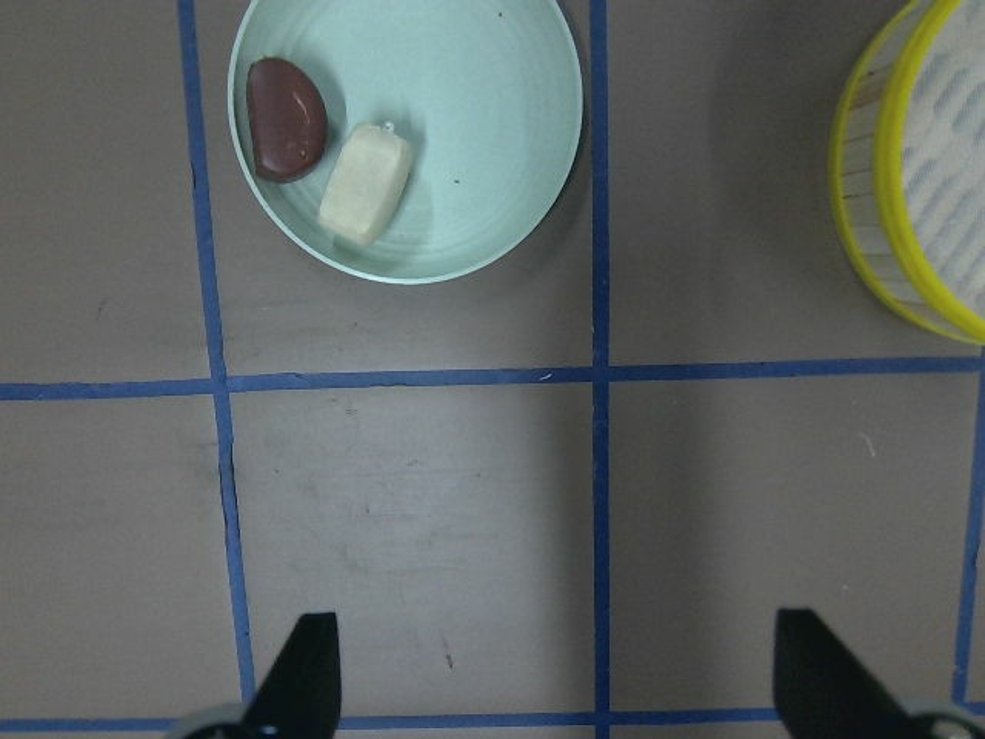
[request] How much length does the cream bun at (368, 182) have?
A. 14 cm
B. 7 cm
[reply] B
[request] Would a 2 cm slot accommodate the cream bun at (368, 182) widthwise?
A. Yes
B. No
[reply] B
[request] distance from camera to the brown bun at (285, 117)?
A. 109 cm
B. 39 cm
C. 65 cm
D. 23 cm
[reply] B
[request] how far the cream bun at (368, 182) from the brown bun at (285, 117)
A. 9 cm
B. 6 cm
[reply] B
